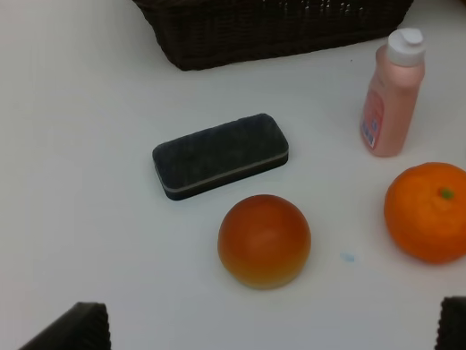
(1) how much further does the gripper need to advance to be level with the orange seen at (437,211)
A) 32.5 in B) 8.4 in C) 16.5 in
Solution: B
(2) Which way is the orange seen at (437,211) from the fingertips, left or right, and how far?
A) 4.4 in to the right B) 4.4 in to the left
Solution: A
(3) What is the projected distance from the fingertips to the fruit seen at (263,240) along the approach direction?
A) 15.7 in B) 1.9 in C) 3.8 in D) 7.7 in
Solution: D
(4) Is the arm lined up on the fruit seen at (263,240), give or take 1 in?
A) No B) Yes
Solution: A
